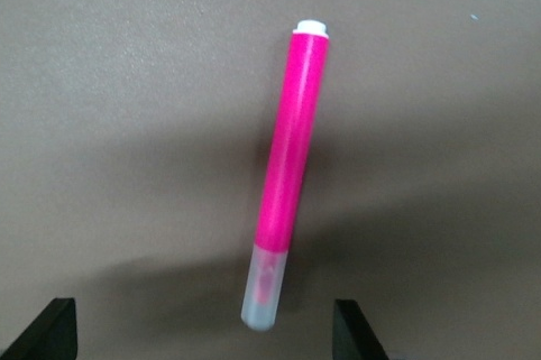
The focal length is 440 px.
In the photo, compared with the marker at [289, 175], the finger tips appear lower.
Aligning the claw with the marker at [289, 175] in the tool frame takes 0.033 m to the right and 0.049 m up.
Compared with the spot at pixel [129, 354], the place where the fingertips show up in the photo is higher.
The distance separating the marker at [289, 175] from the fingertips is 0.061 m.
